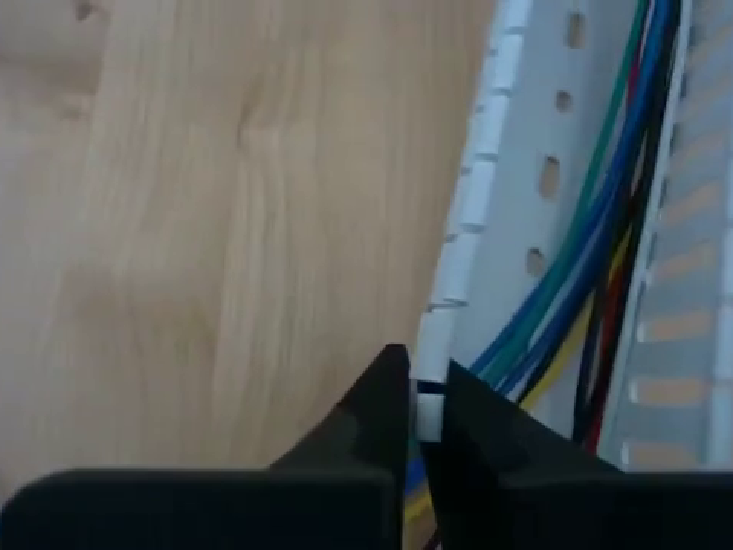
**Question:** When you look at this picture and think about how far things are from the camera, which would you say is nearer, the point at (428,266) or the point at (432,485)?
Options: the point at (428,266) | the point at (432,485)
**Answer:** the point at (432,485)

**Question:** Looking at this photo, what's the depth of the point at (457,524)?
Options: 19 mm | 145 mm | 74 mm | 37 mm
**Answer:** 74 mm

**Question:** I'm wondering how far the point at (209,61) is from the point at (161,445).
Options: 482 mm | 54 mm | 232 mm | 112 mm
**Answer:** 112 mm

**Question:** At what distance from the camera does the point at (209,61) appear?
Options: 84 mm | 151 mm
**Answer:** 151 mm

**Question:** Is the point at (197,417) nearer the camera than the point at (234,78), or is it the reverse?
Options: the point at (197,417) | the point at (234,78)
**Answer:** the point at (197,417)

**Question:** Give me the depth of the point at (161,445).
Options: 220 mm | 41 mm | 125 mm | 71 mm
**Answer:** 125 mm

